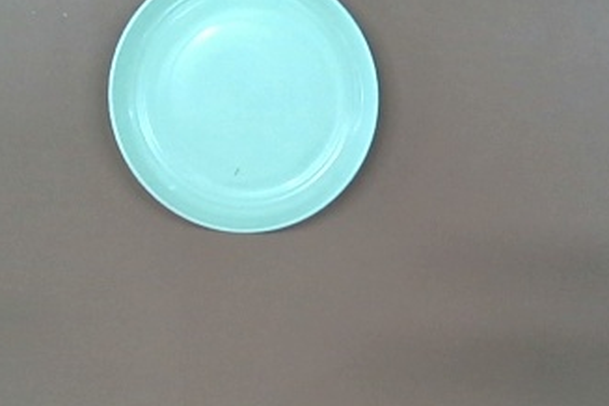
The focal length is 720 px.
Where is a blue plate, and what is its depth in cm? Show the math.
Location: (243, 82)
Endpoints: (110, 96), (377, 96)
Size in pixels = 377 - 110 = 267 px
Actual size: about 19.7 cm
Distance from the camera = focal length * actual size / size in pixels = 720 * 19.7 / 267 = 53.1 cm
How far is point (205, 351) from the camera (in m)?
0.603
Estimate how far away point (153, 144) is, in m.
0.555
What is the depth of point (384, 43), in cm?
54.5
